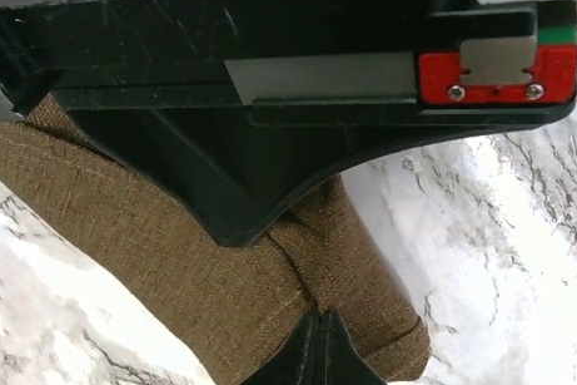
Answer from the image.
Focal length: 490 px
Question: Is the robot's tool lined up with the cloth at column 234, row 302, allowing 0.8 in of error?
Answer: no

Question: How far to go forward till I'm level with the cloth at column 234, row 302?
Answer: approximately 24 mm

